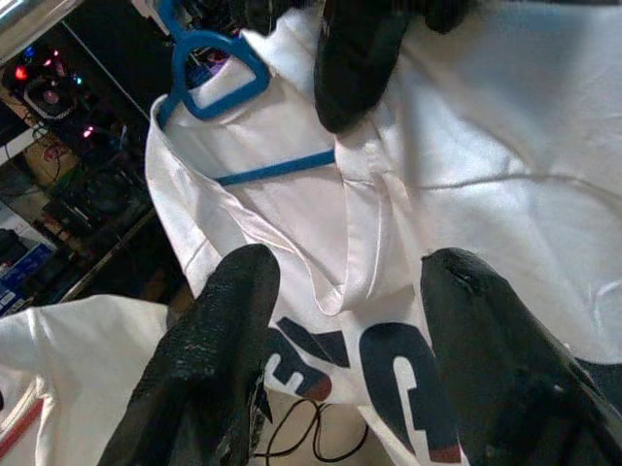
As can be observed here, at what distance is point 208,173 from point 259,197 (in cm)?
4.6

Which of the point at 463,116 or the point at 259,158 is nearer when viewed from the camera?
the point at 463,116

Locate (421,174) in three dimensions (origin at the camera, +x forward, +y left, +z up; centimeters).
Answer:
(18.2, -4.8, 2.7)

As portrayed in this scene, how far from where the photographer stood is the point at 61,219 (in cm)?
96.6

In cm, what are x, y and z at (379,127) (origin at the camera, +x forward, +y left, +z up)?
(18.9, -3.0, 5.0)

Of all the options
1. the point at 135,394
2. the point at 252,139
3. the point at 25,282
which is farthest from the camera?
the point at 25,282

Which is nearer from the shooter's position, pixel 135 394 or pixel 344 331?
pixel 135 394

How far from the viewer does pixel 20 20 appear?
18.0 centimetres

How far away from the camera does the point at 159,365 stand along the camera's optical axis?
0.061 metres

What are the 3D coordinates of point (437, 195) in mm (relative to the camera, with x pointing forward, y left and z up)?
(180, -55, 17)

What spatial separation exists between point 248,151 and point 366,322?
0.495ft

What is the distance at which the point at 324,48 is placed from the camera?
0.166 meters

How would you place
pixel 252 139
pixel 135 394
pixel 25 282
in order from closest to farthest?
pixel 135 394, pixel 252 139, pixel 25 282

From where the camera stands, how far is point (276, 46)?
20.3 centimetres

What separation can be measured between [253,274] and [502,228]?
12.8cm

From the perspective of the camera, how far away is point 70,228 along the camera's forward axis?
957 millimetres

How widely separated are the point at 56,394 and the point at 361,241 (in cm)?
29.6

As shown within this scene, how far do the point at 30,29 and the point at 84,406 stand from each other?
30.6 centimetres

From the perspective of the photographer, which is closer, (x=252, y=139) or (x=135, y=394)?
(x=135, y=394)

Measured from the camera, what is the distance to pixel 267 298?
0.294ft

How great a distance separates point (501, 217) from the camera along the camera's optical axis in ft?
0.548

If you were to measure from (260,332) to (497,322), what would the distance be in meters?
0.045

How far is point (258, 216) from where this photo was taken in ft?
1.008
